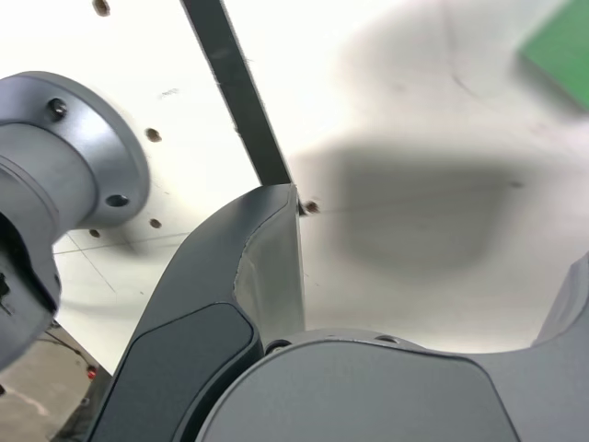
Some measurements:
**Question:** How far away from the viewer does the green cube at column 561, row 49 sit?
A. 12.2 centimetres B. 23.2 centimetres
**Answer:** A.

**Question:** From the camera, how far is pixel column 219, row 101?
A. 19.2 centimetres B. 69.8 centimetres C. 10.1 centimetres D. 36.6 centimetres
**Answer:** A.

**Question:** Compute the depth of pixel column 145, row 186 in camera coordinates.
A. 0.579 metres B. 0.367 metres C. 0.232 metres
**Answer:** C.

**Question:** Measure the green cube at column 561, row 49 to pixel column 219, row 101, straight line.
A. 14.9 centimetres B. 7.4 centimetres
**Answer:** A.

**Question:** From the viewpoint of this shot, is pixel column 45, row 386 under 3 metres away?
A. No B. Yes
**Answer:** B.

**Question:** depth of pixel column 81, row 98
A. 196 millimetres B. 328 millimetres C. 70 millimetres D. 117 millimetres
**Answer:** A.

